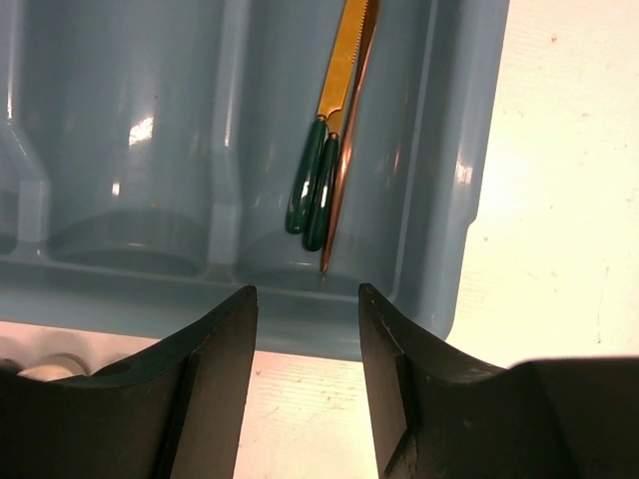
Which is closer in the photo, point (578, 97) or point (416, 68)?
point (416, 68)

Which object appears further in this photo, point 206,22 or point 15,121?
point 206,22

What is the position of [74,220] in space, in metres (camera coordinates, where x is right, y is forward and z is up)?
(-0.166, 0.262, 0.015)

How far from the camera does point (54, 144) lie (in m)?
0.240

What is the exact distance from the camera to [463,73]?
0.199 metres

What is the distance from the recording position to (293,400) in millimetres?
310

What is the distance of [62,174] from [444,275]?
0.794 ft

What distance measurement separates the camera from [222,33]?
0.211 m

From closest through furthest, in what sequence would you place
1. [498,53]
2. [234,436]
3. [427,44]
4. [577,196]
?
[234,436], [498,53], [427,44], [577,196]

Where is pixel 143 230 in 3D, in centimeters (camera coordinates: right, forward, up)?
(-13.0, 28.7, 0.9)

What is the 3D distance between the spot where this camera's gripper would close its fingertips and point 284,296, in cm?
9.5

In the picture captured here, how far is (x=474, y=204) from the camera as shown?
206 mm

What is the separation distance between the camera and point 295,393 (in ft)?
1.016

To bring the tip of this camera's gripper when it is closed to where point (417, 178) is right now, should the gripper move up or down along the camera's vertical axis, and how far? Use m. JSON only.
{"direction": "up", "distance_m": 0.057}

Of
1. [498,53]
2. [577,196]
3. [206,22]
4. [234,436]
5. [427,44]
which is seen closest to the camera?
[234,436]

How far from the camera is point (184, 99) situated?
11.03 inches

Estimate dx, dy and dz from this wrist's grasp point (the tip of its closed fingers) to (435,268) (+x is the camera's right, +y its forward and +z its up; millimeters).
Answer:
(66, 61, 5)

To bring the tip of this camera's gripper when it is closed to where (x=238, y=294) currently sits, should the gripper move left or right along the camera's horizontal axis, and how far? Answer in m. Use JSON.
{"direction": "left", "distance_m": 0.022}

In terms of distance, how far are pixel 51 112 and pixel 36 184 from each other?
4.4cm

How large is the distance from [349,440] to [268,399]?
74 millimetres

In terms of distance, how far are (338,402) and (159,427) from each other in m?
0.270

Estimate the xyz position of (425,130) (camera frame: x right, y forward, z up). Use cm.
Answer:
(6.0, 22.7, 6.5)

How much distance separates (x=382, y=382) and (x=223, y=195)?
0.567ft

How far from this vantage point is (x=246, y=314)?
0.425 feet

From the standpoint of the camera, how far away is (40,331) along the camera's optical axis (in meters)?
0.303

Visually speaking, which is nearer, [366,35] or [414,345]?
[414,345]

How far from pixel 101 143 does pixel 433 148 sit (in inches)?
8.72
